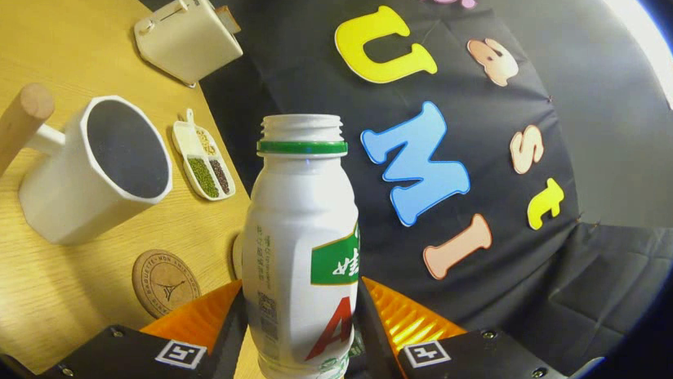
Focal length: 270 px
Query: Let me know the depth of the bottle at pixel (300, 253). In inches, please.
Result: Around 3.7 in.
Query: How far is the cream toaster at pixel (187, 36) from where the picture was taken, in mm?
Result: The camera is 342 mm from the cream toaster at pixel (187, 36).
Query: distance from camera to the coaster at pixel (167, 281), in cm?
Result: Approximately 20.6 cm.
